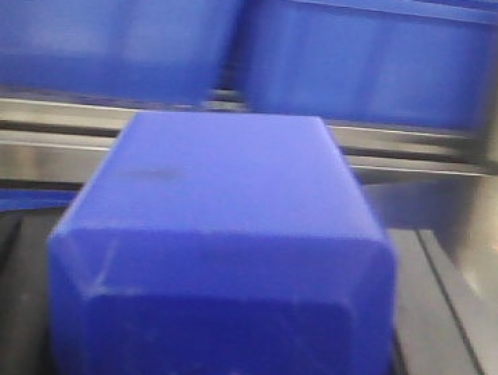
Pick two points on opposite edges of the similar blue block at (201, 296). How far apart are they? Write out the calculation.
Physical size ≈ 4.0 cm
Endpoints: (51, 296), (393, 296)
Size in the image = 393 − 51 = 342 px
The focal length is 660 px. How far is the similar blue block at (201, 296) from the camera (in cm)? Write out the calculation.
Depth = focal length × physical size ÷ size in the image = 660 × 4.0 ÷ 342 = 7.7 cm
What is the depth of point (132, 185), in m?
0.093
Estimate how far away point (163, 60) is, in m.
0.750
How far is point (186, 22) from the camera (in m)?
0.741
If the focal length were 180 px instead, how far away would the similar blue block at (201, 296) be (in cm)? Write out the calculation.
Depth = focal length × physical size ÷ size in the image = 180 × 4.0 ÷ 342 = 2.1 cm
